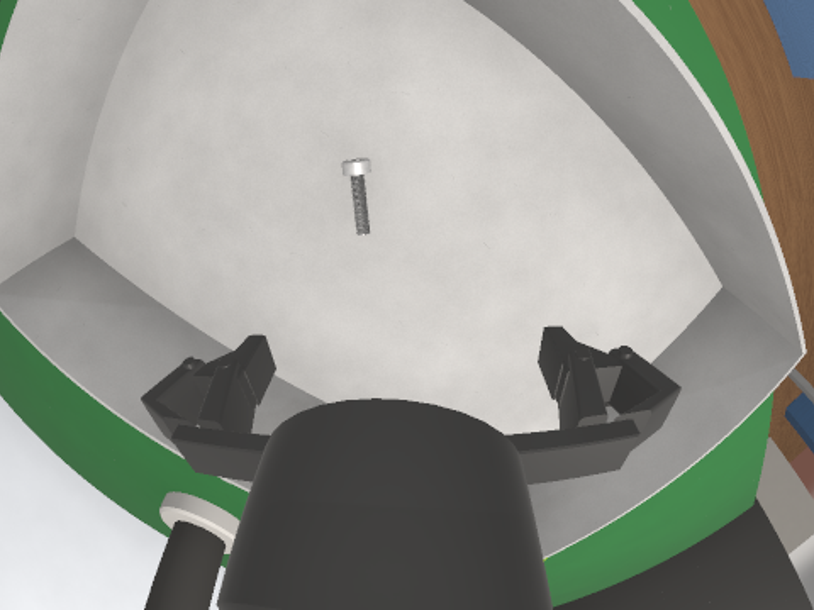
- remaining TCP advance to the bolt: 0.023 meters
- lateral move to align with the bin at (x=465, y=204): 0.023 meters to the right
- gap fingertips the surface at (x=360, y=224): 0.045 meters
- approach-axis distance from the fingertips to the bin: 0.029 meters
